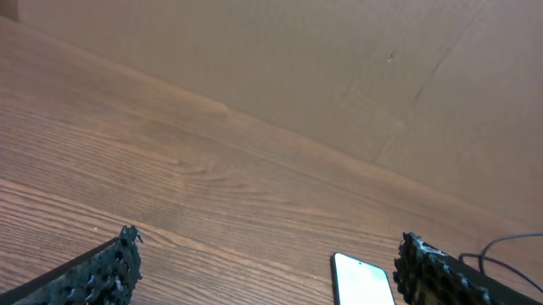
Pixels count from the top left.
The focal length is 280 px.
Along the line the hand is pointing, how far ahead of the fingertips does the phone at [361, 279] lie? 15.9 centimeters
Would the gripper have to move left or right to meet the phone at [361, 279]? right
